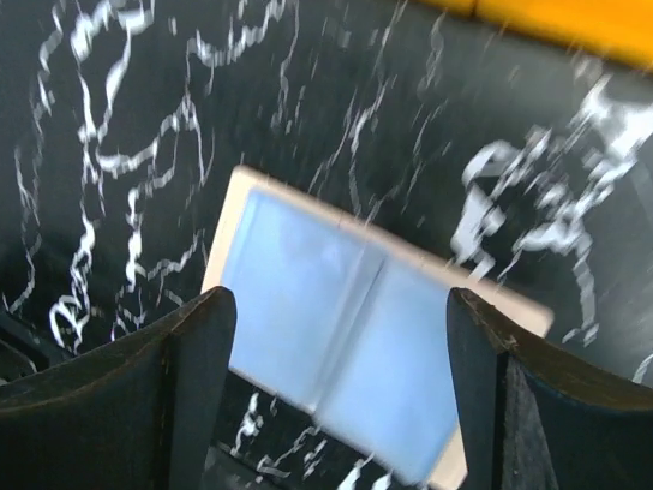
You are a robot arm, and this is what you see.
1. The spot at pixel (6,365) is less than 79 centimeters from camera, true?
Yep.
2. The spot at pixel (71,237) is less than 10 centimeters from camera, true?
Nope.
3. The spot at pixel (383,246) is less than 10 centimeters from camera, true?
Nope.
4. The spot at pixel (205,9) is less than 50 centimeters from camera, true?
Yep.
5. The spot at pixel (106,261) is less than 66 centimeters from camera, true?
Yep.
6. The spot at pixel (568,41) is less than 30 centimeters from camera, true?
Yep.
